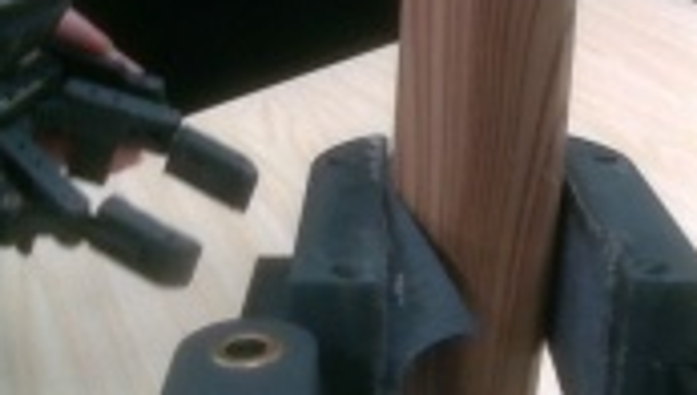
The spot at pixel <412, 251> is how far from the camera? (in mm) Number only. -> 90
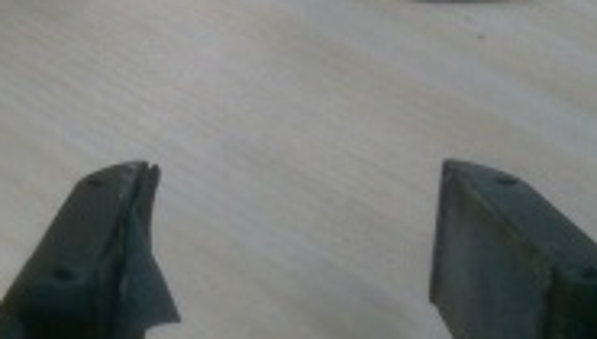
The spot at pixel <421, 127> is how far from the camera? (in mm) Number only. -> 158
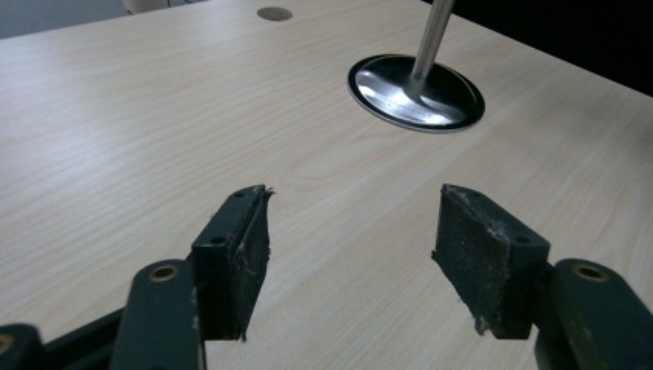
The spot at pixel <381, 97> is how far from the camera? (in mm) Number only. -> 337
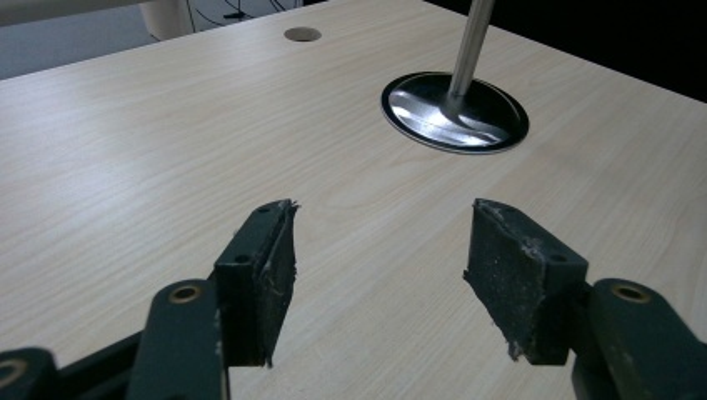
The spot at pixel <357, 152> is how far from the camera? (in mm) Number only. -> 311
